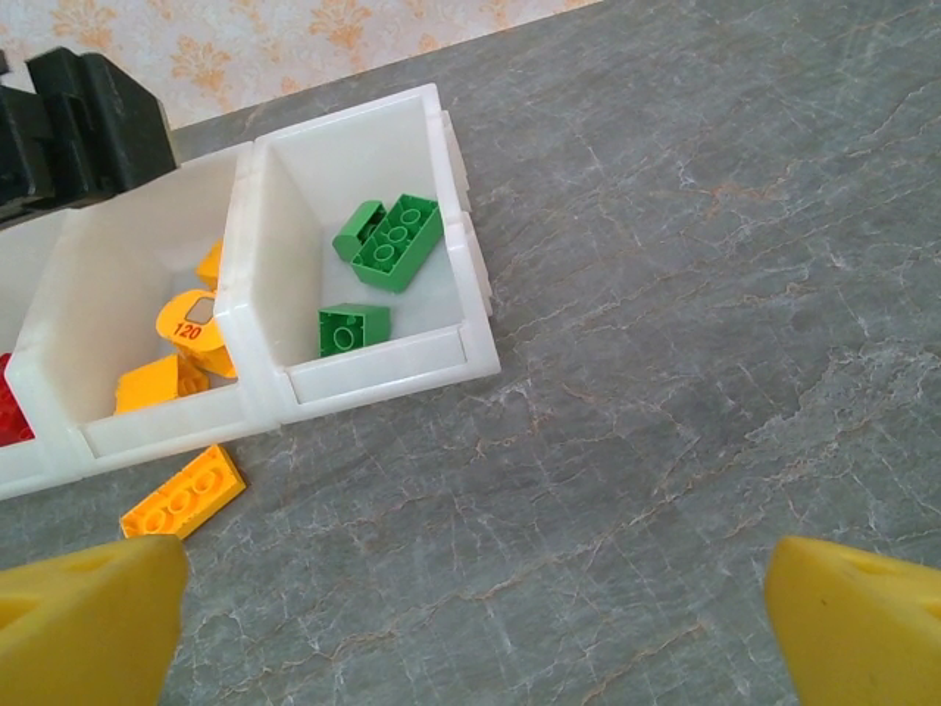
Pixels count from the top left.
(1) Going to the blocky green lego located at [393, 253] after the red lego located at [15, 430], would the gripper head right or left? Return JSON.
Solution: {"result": "right"}
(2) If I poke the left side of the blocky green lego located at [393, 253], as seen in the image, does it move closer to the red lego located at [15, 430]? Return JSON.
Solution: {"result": "no"}
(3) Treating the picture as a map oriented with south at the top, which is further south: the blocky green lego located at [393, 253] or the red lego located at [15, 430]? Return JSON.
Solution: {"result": "the blocky green lego"}
